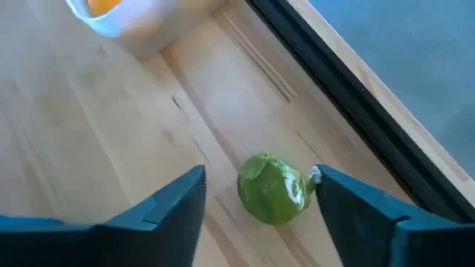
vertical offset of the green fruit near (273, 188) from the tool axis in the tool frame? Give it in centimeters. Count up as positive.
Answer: -2.7
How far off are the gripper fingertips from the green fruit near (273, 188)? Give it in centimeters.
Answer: 4.2
